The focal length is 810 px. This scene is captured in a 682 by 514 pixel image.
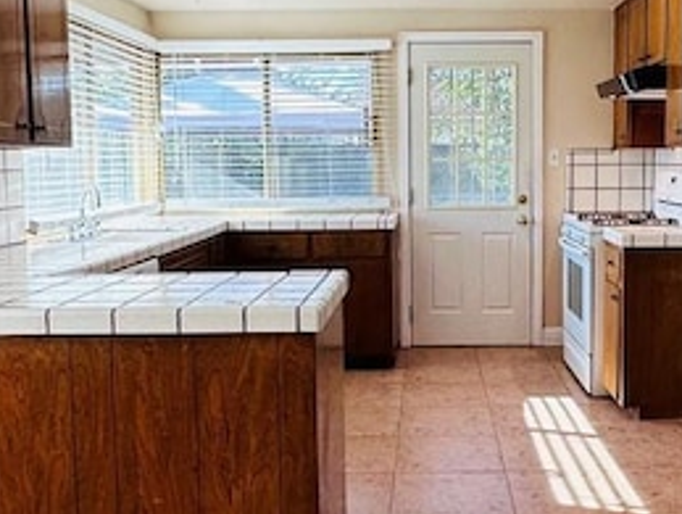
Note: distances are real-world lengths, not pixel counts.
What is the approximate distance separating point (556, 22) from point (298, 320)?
12.3 ft

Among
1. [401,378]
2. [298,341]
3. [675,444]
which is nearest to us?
[298,341]

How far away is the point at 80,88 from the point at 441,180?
7.15 feet

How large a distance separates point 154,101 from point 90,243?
1935mm

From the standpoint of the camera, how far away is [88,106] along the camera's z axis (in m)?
4.33

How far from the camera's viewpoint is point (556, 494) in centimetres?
291

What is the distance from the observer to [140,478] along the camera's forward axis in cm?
203

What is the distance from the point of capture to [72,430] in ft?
6.68

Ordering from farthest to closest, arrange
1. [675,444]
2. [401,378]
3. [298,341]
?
1. [401,378]
2. [675,444]
3. [298,341]

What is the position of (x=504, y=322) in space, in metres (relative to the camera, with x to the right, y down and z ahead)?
(1.08, 0.42, 5.19)

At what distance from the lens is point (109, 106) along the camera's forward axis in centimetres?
461

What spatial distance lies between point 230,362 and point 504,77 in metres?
3.61

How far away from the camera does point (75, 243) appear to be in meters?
3.66

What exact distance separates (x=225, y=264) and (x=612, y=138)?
97.9 inches

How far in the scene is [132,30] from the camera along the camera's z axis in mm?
4803

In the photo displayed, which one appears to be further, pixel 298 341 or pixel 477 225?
pixel 477 225

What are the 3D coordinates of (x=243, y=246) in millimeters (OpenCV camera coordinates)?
(-537, -72, 4787)

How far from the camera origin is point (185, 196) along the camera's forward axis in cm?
541

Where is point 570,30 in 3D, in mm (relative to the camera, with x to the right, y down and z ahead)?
(1467, -1446, 4943)

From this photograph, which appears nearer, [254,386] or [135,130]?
[254,386]

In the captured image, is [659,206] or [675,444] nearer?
[675,444]

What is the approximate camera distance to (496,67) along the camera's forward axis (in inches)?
198

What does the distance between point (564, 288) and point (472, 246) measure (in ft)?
2.26
